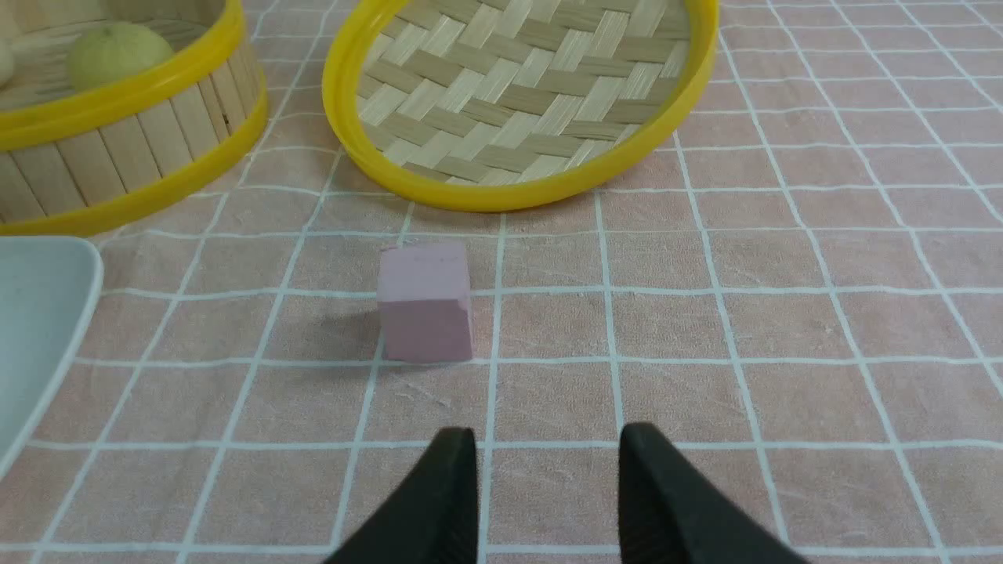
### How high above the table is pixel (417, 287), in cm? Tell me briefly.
It's 3.4 centimetres up.

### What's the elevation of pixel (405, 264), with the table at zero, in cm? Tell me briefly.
It's 3.4 centimetres up.

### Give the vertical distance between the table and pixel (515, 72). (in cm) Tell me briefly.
It's 2.1 centimetres up.

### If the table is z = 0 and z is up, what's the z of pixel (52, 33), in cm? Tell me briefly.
Its height is 2.9 centimetres.

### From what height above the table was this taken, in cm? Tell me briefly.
The camera is at 21.3 centimetres.

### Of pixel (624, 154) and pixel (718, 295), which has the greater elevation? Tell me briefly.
Pixel (624, 154) is higher.

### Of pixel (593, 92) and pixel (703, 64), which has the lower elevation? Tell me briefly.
Pixel (593, 92) is lower.

